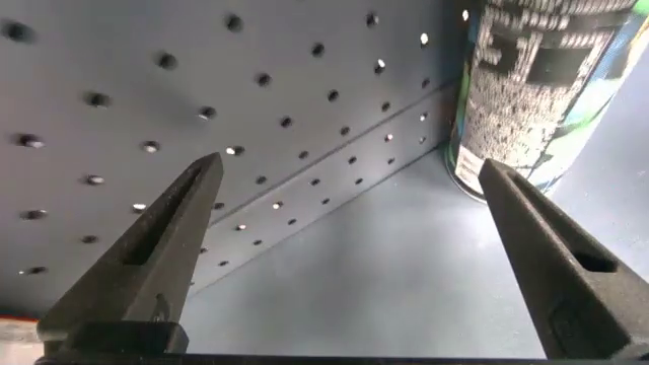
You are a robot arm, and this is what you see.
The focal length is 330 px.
### How far back from the lens is pixel (536, 212) in m? Answer in a sentence.
Judging by eye, pixel (536, 212) is 0.096m from the camera.

### Order pixel (336, 201) and pixel (68, 77) by distance to the camera: which is closest? Answer in a sentence.
In this photo, of pixel (336, 201) and pixel (68, 77), the one closer to the camera is pixel (68, 77).

### Kindly provide the distance between pixel (66, 270) and pixel (435, 159). In m, please. Answer in a sentence.
Pixel (435, 159) lies at a distance from pixel (66, 270) of about 0.215m.

